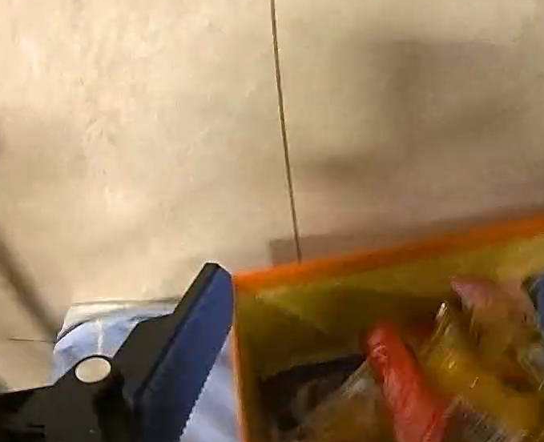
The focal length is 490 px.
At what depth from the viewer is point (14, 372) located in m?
0.584

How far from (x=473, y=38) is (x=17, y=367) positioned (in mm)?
639

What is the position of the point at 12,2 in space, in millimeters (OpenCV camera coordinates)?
(-188, -136, 284)

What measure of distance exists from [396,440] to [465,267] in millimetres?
147

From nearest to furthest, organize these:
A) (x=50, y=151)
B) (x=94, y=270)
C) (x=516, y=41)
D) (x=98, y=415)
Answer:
(x=98, y=415)
(x=516, y=41)
(x=50, y=151)
(x=94, y=270)

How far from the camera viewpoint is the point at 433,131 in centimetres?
34.4

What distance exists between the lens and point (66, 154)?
36.2 cm

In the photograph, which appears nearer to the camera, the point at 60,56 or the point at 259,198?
the point at 60,56

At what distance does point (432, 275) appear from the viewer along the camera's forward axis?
352mm

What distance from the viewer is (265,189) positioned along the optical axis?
1.247 ft

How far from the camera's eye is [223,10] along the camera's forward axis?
29.0 cm

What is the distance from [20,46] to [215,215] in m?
0.199

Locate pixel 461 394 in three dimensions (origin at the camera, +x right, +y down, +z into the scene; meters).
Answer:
(0.106, 0.107, 0.268)

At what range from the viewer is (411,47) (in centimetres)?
30.2

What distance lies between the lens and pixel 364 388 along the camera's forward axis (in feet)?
1.021

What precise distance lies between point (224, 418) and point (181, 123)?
0.737ft

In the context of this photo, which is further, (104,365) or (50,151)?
(50,151)
